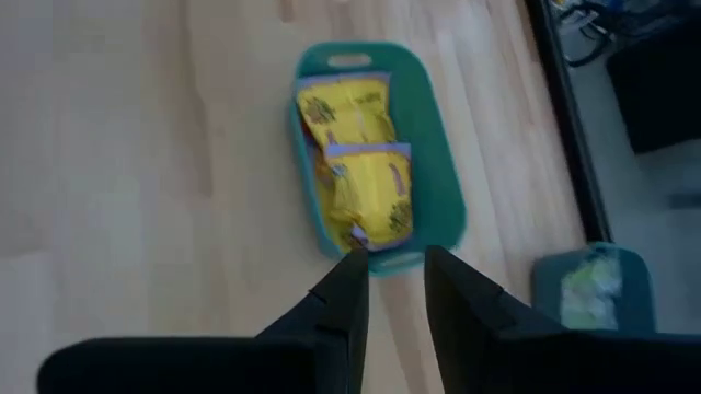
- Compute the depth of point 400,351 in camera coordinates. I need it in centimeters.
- 28.1 cm.
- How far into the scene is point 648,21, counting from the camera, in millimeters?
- 2133 mm.
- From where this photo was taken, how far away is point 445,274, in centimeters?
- 8.2 cm.
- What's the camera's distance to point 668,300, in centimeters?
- 191.9 cm.
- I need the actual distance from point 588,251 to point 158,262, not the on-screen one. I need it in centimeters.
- 34.4 cm.
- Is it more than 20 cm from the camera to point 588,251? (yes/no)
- Yes.
